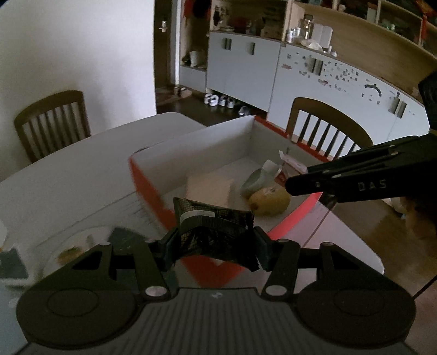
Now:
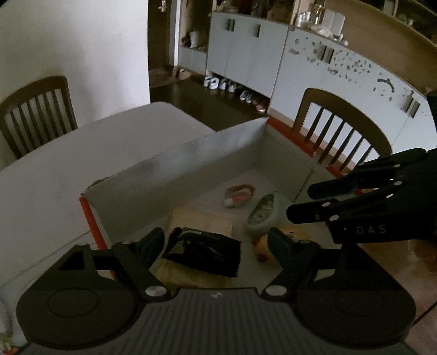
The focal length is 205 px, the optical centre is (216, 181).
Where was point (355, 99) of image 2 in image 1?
[345, 106]
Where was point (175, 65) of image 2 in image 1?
[177, 84]
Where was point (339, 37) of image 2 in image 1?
[328, 49]
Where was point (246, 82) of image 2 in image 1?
[244, 98]
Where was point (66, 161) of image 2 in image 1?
[98, 154]
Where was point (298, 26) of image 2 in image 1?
[289, 42]
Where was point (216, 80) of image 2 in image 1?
[215, 98]
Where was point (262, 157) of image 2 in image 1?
[253, 146]
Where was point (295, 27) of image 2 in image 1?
[287, 43]
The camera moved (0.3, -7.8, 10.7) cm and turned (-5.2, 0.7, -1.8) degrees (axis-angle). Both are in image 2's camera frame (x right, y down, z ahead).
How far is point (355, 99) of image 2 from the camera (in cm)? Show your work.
In image 1: (345, 106)
Lens distortion: too large to triangulate
Depth ≈ 123.8 cm
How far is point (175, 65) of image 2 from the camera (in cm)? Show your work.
In image 1: (177, 84)
Lens distortion: too large to triangulate
Depth ≈ 254.8 cm
